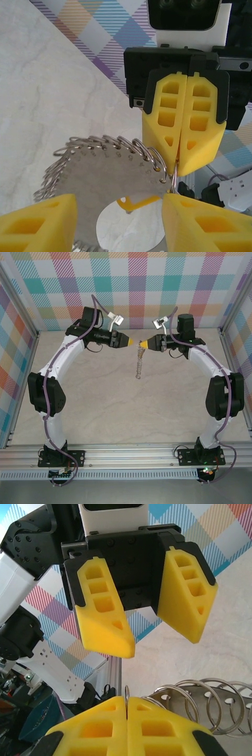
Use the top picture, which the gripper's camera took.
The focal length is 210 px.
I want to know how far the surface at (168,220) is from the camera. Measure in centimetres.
Its depth is about 8.4 cm.
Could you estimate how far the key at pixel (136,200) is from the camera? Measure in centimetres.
Close to 14.5 cm.
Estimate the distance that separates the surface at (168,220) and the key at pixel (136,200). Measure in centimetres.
~6.3 cm
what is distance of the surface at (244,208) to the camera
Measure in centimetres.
Its depth is about 47.4 cm.
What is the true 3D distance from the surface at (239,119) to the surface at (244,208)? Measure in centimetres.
Roughly 39.6 cm in a straight line.
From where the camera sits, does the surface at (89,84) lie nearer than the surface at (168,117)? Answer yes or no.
No
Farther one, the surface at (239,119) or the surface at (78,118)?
the surface at (78,118)
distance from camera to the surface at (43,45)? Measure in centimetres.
It's roughly 53.7 cm from the lens.
